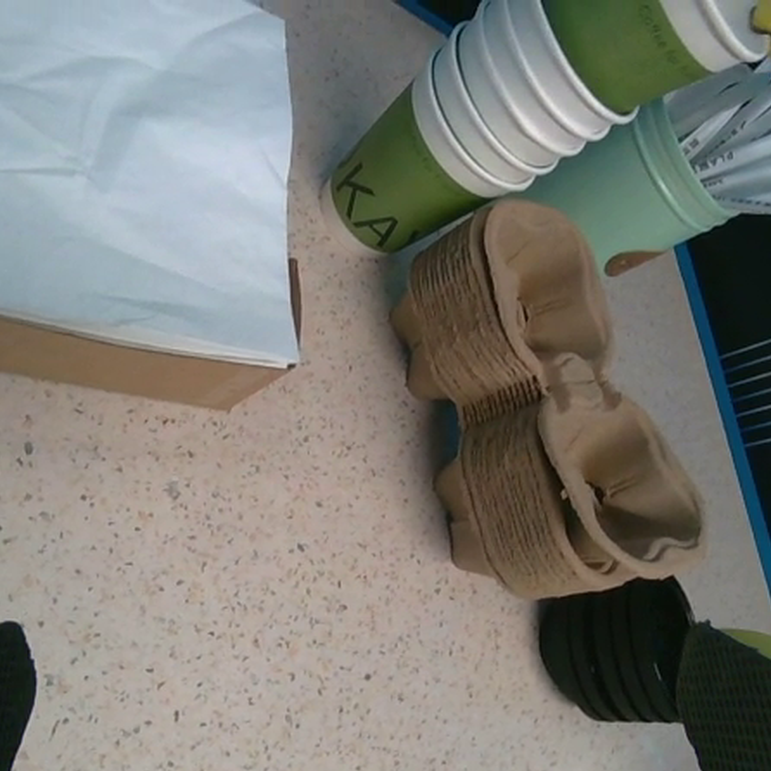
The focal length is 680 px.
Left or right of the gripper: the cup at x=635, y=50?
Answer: right
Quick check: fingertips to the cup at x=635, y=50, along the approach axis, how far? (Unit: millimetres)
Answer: roughly 249 millimetres
